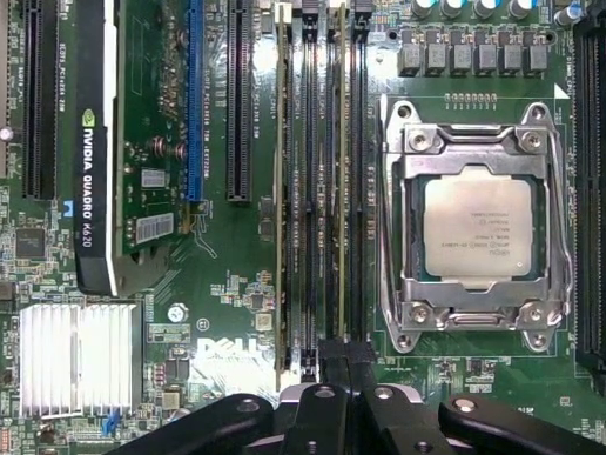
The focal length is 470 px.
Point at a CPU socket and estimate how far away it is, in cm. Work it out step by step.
Pixel: (479, 228)
Edges: (476, 125), (476, 329)
Apparent size = 329 - 125 = 204 px
Physical size: about 8.3 cm
Depth = focal length * physical size / apparent size = 470 * 8.3 / 204 = 19.1 cm
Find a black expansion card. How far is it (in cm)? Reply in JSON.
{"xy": [93, 128], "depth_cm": 12.2}
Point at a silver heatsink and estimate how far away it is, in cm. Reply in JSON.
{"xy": [76, 354], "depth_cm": 18.0}
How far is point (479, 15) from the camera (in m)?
0.19
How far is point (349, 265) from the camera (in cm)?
19.0
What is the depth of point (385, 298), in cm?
18.9
